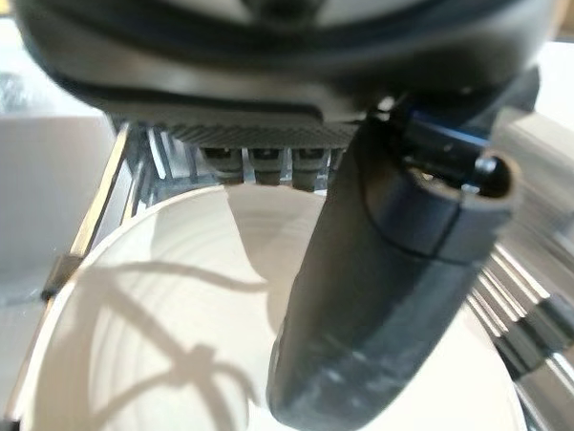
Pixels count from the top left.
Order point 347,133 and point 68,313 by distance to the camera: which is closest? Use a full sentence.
Out of point 347,133 and point 68,313, closest to the camera is point 347,133.
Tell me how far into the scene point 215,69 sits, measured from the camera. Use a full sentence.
Point 215,69 sits 50 millimeters from the camera.
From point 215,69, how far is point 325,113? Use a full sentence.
The estimated distance from point 325,113 to point 215,69 is 20 millimeters.
